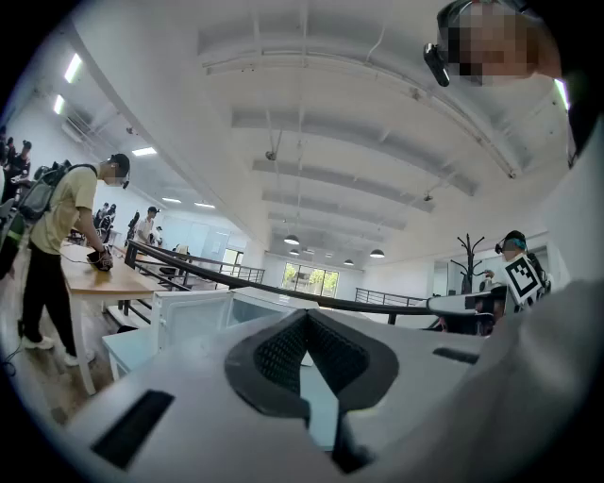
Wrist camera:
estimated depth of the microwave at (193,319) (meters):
0.39
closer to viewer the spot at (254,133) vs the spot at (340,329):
spot at (340,329)
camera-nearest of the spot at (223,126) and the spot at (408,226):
spot at (223,126)
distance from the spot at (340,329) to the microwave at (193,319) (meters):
0.56
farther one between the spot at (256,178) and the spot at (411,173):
spot at (256,178)
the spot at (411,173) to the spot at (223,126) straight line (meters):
4.22
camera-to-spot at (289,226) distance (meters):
6.30
